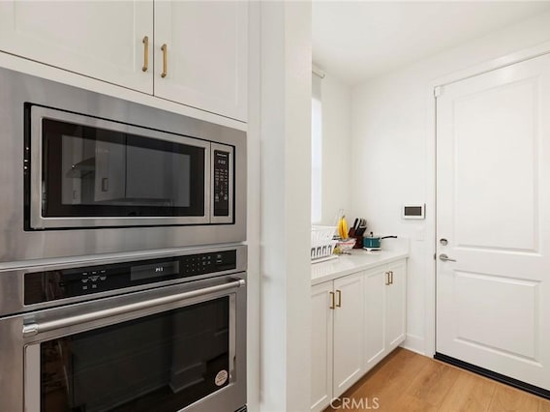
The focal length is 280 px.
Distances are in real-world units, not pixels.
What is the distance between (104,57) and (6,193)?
0.44m

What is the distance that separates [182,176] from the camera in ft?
3.17

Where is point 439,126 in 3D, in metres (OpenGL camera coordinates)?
(1.44, 0.70, -2.44)

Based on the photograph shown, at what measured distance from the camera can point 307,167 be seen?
3.91 feet

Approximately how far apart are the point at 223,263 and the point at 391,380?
73.4 inches

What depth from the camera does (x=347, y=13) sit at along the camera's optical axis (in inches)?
76.4

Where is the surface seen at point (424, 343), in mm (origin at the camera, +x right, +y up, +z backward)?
(1332, -1226, -2474)

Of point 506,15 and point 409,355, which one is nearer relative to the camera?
point 506,15

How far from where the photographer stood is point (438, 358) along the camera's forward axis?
2396mm

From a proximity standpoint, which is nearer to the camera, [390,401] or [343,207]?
[390,401]

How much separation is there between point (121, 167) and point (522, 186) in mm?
2535

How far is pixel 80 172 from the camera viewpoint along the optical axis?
0.77 meters

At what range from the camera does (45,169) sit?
704mm

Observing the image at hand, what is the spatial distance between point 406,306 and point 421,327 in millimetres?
208

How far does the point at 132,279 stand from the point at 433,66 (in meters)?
2.88

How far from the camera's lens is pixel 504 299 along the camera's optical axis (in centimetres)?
209

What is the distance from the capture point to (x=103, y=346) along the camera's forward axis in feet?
2.61

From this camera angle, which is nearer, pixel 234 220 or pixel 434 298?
pixel 234 220

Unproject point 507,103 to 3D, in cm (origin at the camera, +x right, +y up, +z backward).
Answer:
(175, 77, -208)

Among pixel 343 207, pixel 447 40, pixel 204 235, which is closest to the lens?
pixel 204 235

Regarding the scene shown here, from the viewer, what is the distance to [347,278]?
1833 millimetres

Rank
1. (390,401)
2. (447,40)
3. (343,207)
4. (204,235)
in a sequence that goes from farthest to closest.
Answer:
(343,207)
(447,40)
(390,401)
(204,235)

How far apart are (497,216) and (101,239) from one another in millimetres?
2559
